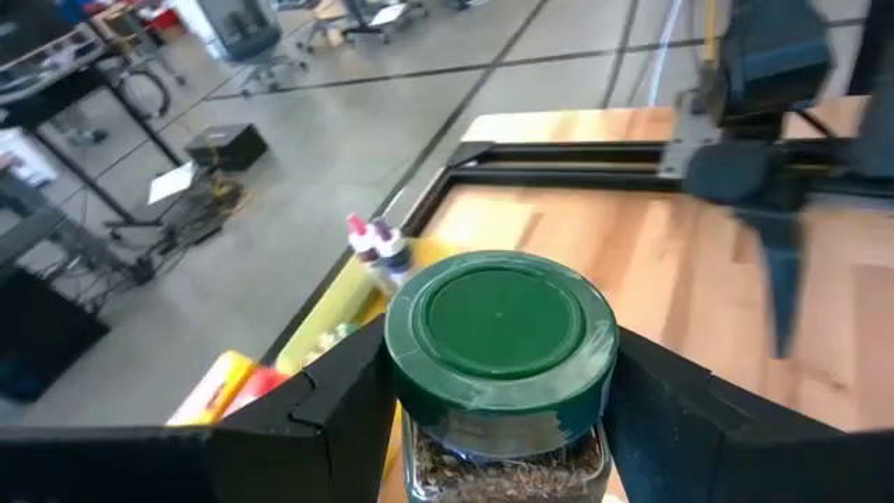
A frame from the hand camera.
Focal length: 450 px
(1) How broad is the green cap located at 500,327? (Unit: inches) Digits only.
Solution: 1.6
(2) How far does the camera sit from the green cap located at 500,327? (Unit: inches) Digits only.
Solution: 3.5
